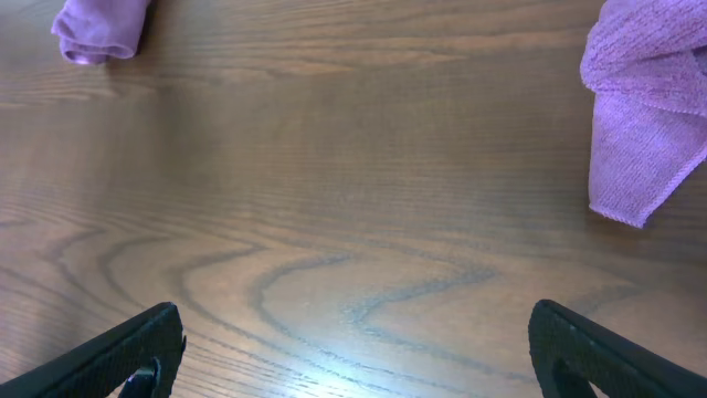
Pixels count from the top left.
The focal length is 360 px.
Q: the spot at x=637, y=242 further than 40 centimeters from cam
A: no
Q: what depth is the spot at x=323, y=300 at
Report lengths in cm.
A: 29.0 centimeters
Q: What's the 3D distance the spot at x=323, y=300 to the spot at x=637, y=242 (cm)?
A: 22.1 centimeters
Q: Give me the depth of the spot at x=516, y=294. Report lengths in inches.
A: 9.5 inches
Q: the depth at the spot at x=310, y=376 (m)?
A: 0.275 meters
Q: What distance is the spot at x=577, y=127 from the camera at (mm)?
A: 257 millimeters
